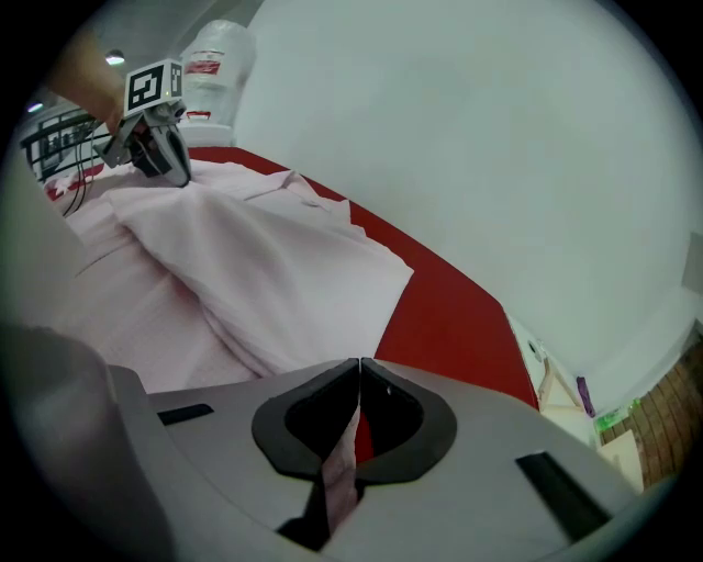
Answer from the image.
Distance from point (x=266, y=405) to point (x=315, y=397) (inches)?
0.8 inches

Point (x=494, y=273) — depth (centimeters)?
37.2 centimeters

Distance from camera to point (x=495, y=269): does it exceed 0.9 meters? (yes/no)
No

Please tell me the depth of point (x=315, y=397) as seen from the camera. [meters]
0.063 meters

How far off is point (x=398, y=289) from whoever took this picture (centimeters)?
19.4 centimeters

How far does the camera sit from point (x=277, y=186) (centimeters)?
30.2 centimeters

